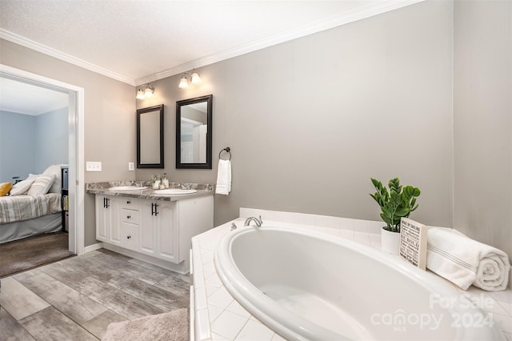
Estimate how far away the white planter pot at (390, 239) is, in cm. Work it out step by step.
Endpoints: (382, 227), (397, 255)
Real span ≈ 19.0 cm
Span in the image = √((397 − 382)² + (255 − 227)²) = 32 px
Focal length ≈ 200 px
Depth = focal length × real span ÷ span in the image = 200 × 19.0 ÷ 32 = 118.8 cm
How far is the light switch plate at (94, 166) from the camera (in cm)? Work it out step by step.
Endpoints: (85, 166), (102, 166)
Real span ≈ 20.6 cm
Span in the image = 102 − 85 = 17 px
Depth = focal length × real span ÷ span in the image = 200 × 20.6 ÷ 17 = 242.4 cm
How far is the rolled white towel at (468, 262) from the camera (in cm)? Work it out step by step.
Endpoints: (427, 245), (508, 281)
Real span ≈ 37.7 cm
Span in the image = √((508 − 427)² + (281 − 245)²) = 89 px
Depth = focal length × real span ÷ span in the image = 200 × 37.7 ÷ 89 = 84.7 cm
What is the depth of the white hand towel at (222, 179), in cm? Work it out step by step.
Endpoints: (226, 160), (222, 194)
Real span ≈ 38.1 cm
Span in the image = √((226 − 222)² + (194 − 160)²) = 34 px
Depth = focal length × real span ÷ span in the image = 200 × 38.1 ÷ 34 = 224.1 cm
